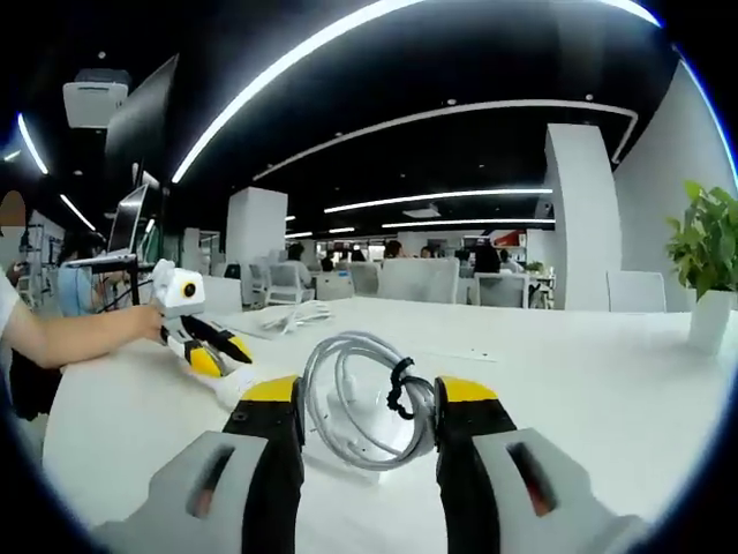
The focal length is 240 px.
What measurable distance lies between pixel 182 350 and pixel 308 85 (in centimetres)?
284.2

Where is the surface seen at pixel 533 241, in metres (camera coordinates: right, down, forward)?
(3.481, -0.703, 4.287)

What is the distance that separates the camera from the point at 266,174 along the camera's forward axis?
4434mm

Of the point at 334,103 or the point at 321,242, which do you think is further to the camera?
the point at 321,242

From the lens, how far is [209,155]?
3274 millimetres

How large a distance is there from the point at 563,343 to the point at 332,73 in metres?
2.741

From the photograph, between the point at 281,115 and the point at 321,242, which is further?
the point at 321,242

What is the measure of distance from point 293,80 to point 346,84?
58.3 centimetres

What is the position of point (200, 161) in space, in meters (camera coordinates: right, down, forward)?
(-3.160, -2.133, 3.383)

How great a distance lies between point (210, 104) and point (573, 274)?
4.619 metres

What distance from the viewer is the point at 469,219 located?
4.809 m

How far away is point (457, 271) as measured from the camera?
3.736 feet

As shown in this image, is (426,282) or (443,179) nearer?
(426,282)

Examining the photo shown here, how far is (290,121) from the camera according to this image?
8.846 ft

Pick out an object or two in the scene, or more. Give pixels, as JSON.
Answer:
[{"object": "loose white cable", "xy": [288, 319]}, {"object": "plant", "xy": [706, 260]}]

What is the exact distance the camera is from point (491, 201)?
4.489 m

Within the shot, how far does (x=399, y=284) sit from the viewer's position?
1.345 m

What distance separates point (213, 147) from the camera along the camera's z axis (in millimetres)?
3063
